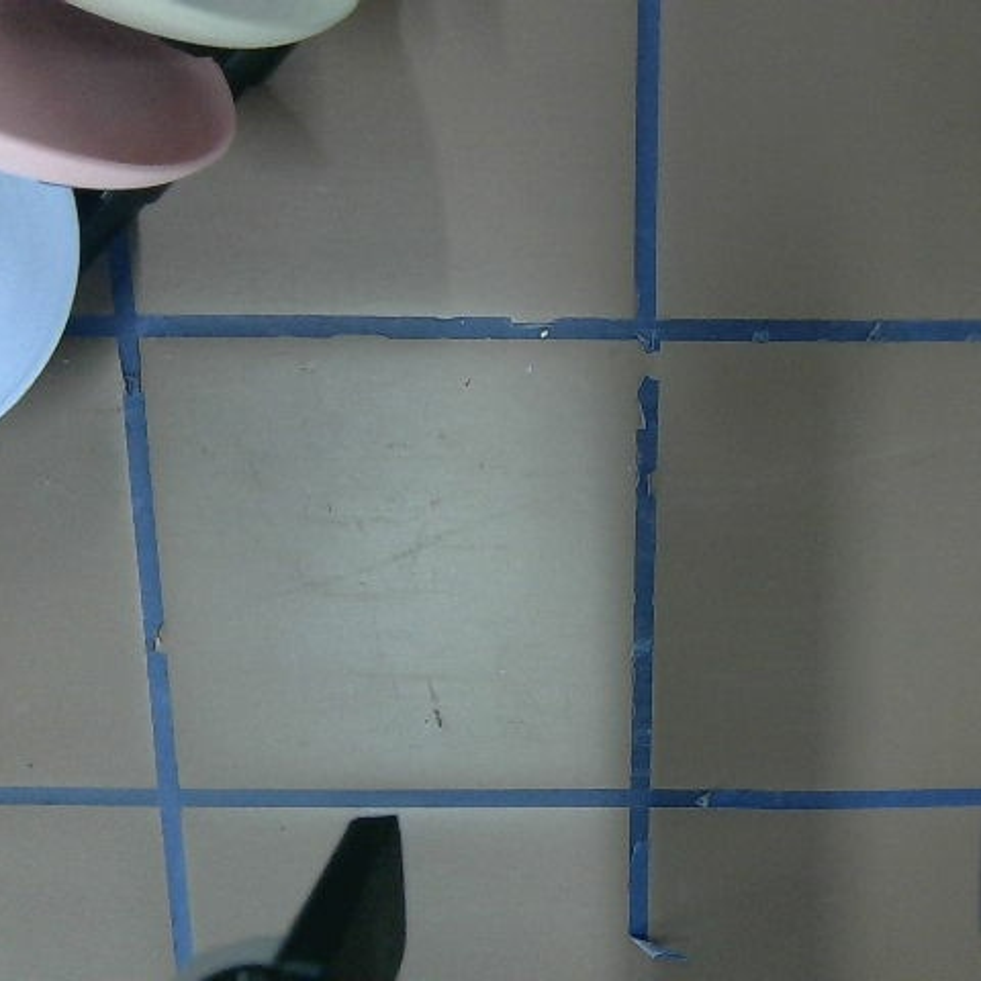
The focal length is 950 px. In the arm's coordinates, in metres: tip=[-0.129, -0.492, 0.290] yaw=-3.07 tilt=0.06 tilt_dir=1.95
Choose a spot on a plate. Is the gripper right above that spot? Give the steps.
Plate: pixel (13, 223)
Spot straight below the gripper: (629, 508)
Error right in the picture ≈ -0.261 m
Error up in the picture ≈ 0.136 m
Picture right, in the arm's axes = (cos(yaw), sin(yaw)) = (cos(-3.07), sin(-3.07)) = (-0.997, -0.072)
Picture up, in the arm's axes = (-sin(yaw), cos(yaw)) = (0.072, -0.997)
Move = error right × picture right + error up × picture up = -0.261 × (-0.997, -0.072) + 0.136 × (0.072, -0.997) = (0.270, -0.117) m
New position = tip + move = (-0.129, -0.492) + (0.270, -0.117) = (0.141, -0.609) m
Distance to move = √(0.270² + (-0.117)²) = 0.294 m
Lined up (within 0.02 m)? 0.294 ≥ 0.02, so no
